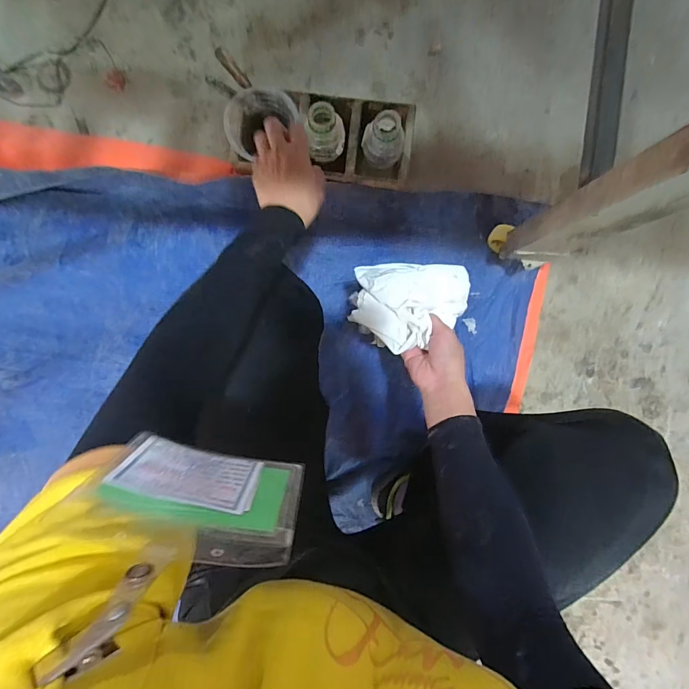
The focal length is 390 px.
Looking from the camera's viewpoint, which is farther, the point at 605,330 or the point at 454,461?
the point at 605,330

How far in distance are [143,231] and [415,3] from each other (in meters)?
0.69

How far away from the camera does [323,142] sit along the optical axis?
1.919 feet

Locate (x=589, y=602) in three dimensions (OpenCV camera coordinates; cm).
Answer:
(48.2, 50.6, 76.0)

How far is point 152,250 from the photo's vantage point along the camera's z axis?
2.404 ft

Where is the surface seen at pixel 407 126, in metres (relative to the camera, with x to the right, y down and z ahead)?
(0.104, -0.360, 0.641)

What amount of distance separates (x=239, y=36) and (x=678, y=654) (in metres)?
1.47

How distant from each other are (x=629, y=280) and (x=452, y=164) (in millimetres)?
415

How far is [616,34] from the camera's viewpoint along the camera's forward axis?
0.50m

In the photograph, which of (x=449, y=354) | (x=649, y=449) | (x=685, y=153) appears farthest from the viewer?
(x=449, y=354)

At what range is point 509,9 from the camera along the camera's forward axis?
2.483 ft

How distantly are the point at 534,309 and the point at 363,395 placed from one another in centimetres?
37.3

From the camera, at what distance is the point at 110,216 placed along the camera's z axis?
75.8 cm

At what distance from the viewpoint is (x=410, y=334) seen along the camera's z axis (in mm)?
508

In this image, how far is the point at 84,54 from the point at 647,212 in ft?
3.29

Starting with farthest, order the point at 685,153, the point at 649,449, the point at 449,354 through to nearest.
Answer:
the point at 449,354
the point at 649,449
the point at 685,153

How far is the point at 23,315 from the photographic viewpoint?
743 mm

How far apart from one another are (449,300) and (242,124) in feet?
1.46

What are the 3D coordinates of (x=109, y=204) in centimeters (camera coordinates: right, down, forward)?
(-45.5, -27.1, 75.1)

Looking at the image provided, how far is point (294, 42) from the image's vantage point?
76.0cm

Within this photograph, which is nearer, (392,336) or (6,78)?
(392,336)

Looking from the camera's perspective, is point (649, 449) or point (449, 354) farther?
point (449, 354)

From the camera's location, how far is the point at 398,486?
68.4cm
